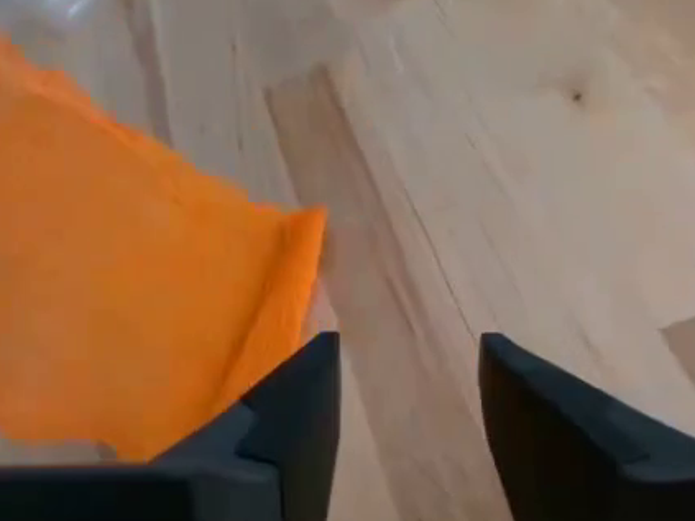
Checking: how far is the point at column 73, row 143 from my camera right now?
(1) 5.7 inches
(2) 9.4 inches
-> 2
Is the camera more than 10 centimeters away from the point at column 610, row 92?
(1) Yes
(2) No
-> 1
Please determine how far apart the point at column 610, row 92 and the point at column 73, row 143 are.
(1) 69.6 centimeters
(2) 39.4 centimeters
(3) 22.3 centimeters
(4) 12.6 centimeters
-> 3
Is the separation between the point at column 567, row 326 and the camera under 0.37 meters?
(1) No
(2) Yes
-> 2
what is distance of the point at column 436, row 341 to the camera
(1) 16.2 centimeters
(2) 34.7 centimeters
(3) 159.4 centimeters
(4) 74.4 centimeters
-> 1
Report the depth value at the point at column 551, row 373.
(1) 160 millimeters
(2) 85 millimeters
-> 2
